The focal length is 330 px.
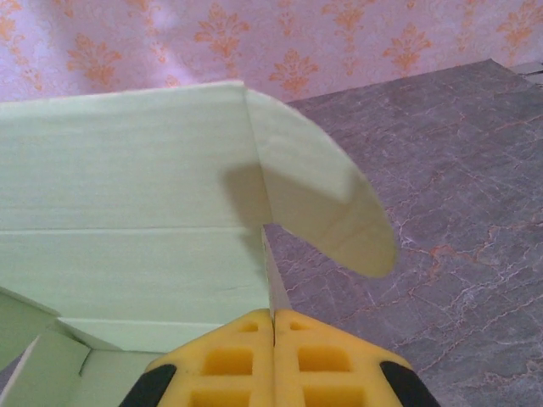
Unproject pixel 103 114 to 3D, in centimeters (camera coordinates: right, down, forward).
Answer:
(-3.3, -1.7, 6.4)

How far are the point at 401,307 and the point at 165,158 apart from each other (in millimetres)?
191

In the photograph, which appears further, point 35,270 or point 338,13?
point 338,13

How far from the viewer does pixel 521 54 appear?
0.429 m

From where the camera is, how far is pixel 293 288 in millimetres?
233

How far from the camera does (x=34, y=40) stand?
33.9cm

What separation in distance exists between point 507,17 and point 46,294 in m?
0.526

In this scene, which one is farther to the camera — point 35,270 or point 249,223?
point 35,270

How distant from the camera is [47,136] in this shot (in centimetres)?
7.0

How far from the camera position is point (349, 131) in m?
0.357

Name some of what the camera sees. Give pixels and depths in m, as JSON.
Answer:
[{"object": "wall", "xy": [297, 51], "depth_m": 0.385}]

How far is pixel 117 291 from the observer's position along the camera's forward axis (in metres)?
0.136

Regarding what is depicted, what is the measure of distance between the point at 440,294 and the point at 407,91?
274 millimetres

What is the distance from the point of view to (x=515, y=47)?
1.385ft

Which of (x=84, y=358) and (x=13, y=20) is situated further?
(x=13, y=20)

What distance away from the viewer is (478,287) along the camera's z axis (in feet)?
0.697

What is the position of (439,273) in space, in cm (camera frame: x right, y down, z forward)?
(11.2, 4.9, 22.4)

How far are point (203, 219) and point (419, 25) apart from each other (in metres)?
0.410
